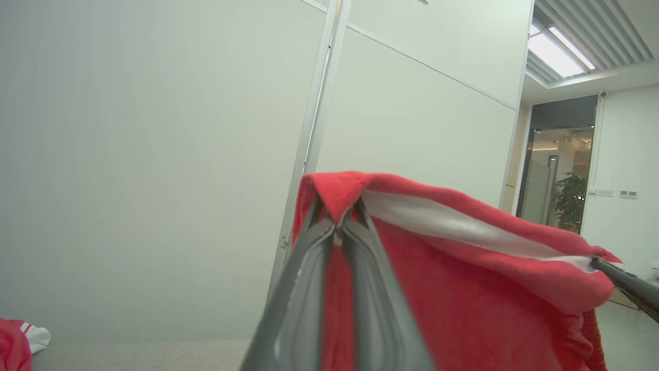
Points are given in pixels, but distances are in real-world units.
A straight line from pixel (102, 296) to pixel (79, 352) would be 31.5 cm long.
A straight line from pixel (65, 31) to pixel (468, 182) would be 146.0 cm long.
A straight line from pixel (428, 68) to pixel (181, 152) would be 96.3 cm long.
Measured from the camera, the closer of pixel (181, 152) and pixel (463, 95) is pixel (181, 152).
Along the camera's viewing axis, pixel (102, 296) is 60.3 cm out.
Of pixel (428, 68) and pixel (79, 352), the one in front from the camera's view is pixel (79, 352).
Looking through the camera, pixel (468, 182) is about 117.5 cm away.
